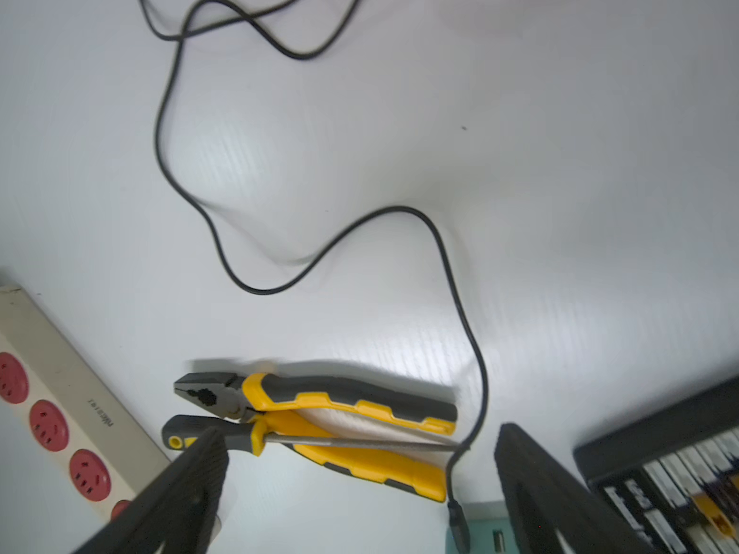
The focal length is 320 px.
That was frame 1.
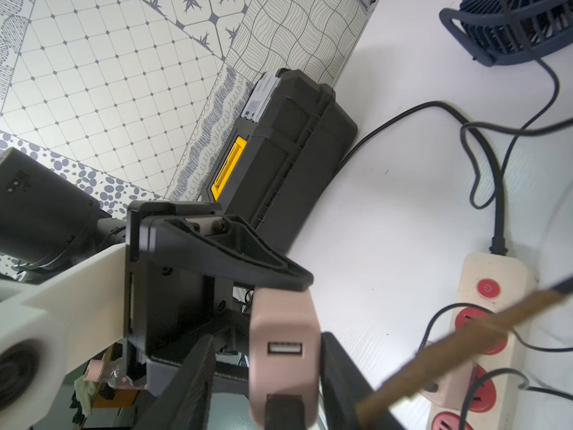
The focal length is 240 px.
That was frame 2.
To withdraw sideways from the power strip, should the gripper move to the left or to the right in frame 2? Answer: Left
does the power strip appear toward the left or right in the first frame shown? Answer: Left
